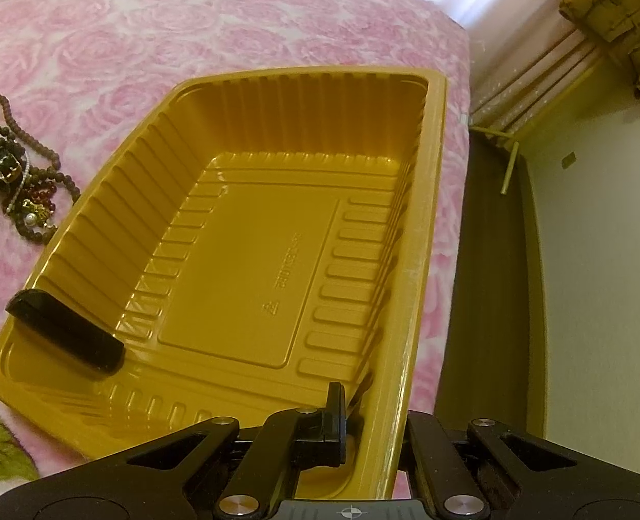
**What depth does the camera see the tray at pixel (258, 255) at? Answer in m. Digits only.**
0.234

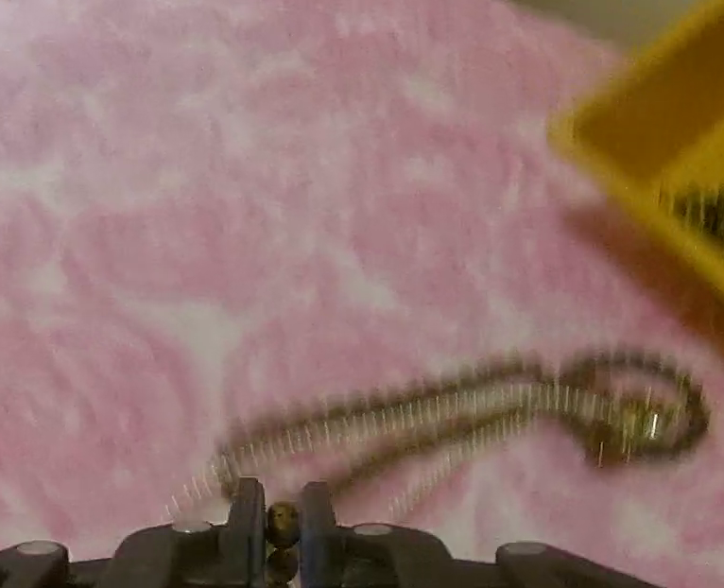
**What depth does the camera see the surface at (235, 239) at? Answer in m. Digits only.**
0.366

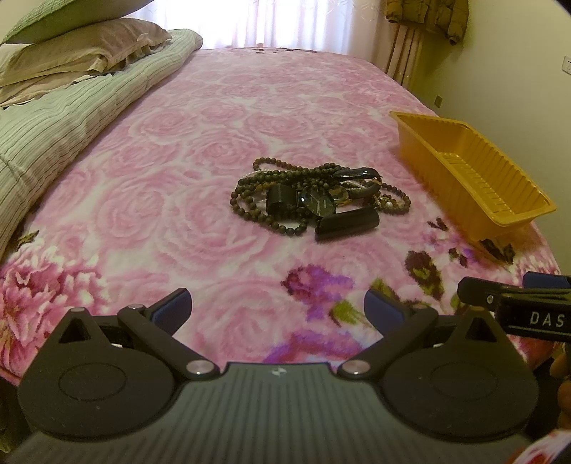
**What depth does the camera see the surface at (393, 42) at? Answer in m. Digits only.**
1.480

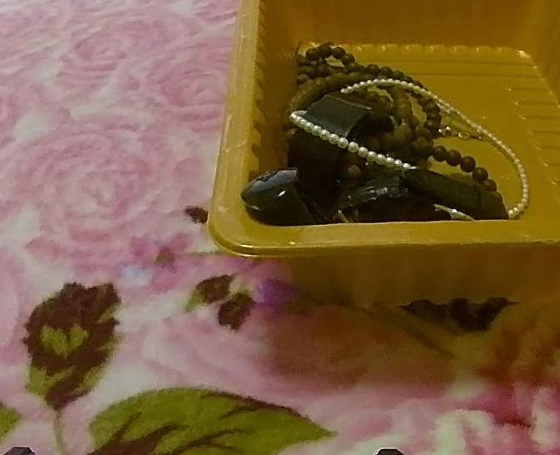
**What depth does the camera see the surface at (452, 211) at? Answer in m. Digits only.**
0.229

